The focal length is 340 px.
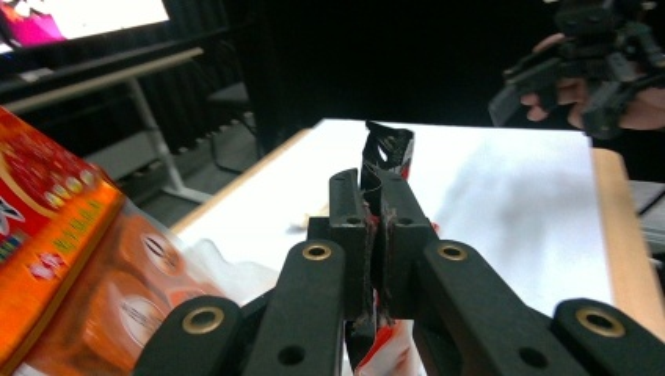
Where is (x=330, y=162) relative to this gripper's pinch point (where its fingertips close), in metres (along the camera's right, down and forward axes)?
(-0.014, -0.055, 0.495)

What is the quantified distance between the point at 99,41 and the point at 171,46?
55.8 cm

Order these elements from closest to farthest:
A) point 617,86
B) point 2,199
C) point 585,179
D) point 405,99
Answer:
point 2,199 → point 617,86 → point 585,179 → point 405,99

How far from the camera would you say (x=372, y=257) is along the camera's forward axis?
0.09 metres

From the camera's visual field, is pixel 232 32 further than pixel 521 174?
Yes

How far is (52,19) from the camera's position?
1283 mm

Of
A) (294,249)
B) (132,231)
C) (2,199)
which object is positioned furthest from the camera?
(132,231)

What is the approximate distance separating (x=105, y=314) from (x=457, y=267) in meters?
0.17

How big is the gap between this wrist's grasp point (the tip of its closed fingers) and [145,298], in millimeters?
153

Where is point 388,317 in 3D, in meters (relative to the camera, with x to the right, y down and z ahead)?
(0.014, 0.033, 0.086)

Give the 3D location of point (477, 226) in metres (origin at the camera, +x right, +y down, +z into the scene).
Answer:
(0.174, 0.045, 0.408)

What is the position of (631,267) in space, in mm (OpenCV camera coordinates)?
(309, 81, 350)

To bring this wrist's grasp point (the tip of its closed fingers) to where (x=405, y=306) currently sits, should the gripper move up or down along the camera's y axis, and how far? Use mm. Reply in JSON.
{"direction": "down", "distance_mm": 21}

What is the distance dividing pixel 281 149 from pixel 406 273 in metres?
0.64

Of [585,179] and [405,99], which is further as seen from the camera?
[405,99]

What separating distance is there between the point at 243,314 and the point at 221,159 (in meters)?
2.30

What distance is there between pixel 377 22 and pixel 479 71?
39.6cm

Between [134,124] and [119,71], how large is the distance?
878mm

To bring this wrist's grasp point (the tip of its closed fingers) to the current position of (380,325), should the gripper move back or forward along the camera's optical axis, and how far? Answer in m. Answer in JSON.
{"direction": "back", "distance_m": 0.018}

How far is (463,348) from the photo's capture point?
0.06m

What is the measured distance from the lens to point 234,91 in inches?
75.14

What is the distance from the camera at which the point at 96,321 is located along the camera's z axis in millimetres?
155

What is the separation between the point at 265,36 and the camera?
1503mm

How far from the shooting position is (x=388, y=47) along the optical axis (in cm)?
122.9

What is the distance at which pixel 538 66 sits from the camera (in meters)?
0.33

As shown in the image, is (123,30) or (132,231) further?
(123,30)

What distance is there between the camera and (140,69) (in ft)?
3.69
